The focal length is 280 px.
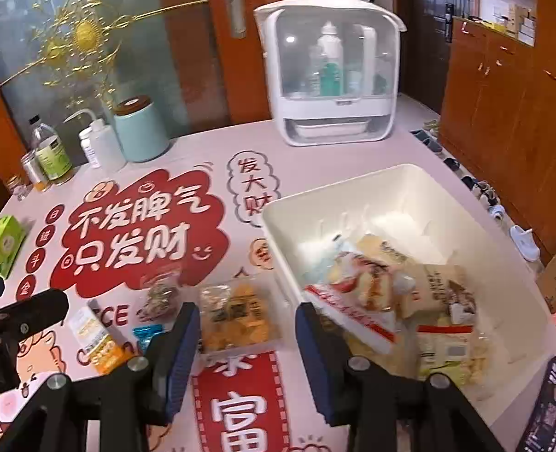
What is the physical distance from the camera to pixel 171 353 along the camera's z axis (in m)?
0.079

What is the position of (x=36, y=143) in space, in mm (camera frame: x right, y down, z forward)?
(-588, -215, 484)

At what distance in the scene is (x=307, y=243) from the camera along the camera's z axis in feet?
1.265

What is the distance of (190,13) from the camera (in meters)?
0.487

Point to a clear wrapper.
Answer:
[161, 292]

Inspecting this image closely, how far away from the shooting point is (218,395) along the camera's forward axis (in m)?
0.256

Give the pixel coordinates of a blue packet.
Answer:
(147,333)

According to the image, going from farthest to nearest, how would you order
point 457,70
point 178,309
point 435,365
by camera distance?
point 457,70, point 178,309, point 435,365

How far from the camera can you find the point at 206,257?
15.28 inches

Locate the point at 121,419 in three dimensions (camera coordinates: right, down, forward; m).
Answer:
(-0.037, 0.047, 0.048)

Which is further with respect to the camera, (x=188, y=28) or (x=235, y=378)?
(x=188, y=28)

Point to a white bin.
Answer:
(283, 250)

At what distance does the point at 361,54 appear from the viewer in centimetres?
44.8

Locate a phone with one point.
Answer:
(546, 417)

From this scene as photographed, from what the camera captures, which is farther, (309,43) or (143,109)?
(143,109)

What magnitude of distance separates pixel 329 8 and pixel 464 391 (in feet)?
1.958

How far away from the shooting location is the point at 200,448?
212 mm

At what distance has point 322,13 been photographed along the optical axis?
1.350ft

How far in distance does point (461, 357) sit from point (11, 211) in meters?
0.994

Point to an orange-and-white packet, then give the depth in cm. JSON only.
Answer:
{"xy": [99, 338], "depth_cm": 27.7}

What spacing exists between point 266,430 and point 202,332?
12.3cm

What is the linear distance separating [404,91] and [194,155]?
323.0 centimetres
